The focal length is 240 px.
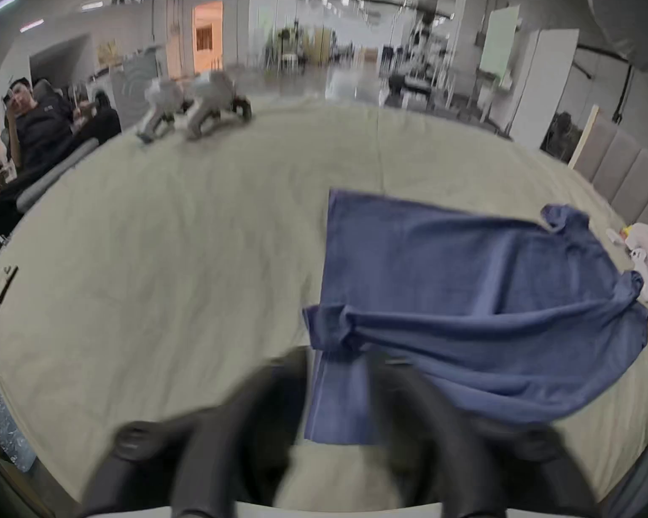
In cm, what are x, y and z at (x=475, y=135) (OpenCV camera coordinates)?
(53.8, -43.7, 66.2)

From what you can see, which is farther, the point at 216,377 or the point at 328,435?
the point at 216,377

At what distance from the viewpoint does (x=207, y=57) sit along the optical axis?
171.97 inches

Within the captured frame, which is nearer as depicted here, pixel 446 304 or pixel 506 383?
pixel 506 383

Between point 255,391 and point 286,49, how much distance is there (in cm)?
647.0

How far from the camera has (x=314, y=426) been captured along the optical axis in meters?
0.15

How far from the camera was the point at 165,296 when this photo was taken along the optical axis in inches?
8.60

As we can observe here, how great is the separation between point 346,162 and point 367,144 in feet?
0.38

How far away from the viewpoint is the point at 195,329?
0.657ft

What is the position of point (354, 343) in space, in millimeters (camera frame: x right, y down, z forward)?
(25, 71, 193)

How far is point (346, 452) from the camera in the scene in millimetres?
142

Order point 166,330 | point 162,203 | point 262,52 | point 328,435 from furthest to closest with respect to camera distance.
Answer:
point 262,52 > point 162,203 > point 166,330 > point 328,435

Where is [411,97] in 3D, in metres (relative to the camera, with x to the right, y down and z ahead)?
(1.130, -2.131, 2.520)

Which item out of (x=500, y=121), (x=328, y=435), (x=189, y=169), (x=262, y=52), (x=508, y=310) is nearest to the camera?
(x=328, y=435)

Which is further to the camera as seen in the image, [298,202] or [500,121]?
[500,121]

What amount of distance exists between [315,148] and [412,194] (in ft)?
0.72

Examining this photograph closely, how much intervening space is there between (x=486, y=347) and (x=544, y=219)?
1.306 feet

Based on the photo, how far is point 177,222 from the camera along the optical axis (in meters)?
0.29

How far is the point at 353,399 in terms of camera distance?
16.7 centimetres

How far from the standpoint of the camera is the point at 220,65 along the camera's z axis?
4.62m

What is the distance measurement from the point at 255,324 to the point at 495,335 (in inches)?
9.04

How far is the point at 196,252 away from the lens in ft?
0.85

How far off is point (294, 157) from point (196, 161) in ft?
0.65
